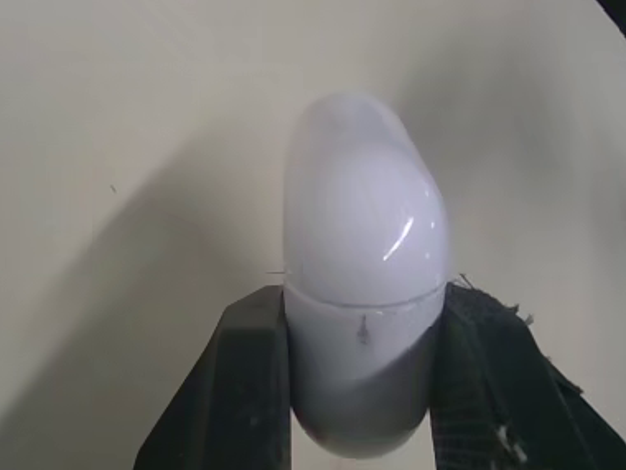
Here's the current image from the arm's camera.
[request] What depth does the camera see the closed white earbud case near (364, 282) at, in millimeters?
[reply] 72mm, roughly.
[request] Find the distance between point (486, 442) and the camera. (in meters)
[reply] 0.065m.
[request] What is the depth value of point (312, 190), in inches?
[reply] It's about 2.9in away.
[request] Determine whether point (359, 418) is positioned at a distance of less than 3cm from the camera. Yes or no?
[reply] no
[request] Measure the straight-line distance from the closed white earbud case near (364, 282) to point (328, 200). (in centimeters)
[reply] Looks like 1.0cm.
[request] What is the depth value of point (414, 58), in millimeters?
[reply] Around 268mm.
